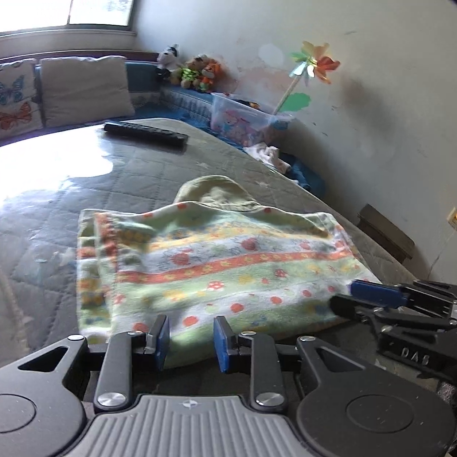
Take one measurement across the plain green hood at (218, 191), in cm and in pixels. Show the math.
Actual span: about 9.2 cm
Edges: (180, 187), (252, 196)
Apparent span = sqrt((252 - 180)^2 + (196 - 187)^2) = 73 px
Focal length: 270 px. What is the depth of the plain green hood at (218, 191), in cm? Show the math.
Distance = focal length * actual span / apparent span = 270 * 9.2 / 73 = 34.0 cm
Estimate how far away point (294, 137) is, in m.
1.452
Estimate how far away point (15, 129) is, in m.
1.178
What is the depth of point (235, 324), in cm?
18.2
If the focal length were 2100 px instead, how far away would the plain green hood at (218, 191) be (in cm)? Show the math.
Distance = focal length * actual span / apparent span = 2100 * 9.2 / 73 = 264.7 cm
